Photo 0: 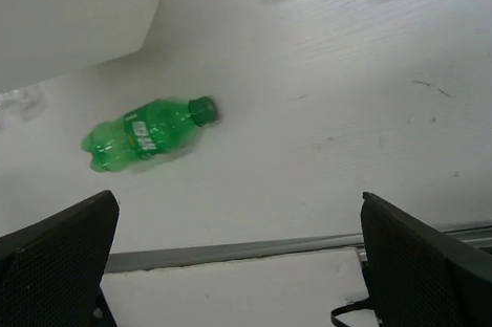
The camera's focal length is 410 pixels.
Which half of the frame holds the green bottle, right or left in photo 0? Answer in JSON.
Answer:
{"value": "left"}
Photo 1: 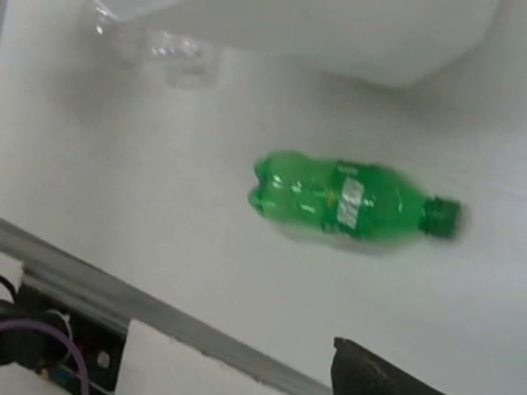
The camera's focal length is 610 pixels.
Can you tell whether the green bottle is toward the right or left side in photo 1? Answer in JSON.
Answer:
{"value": "right"}
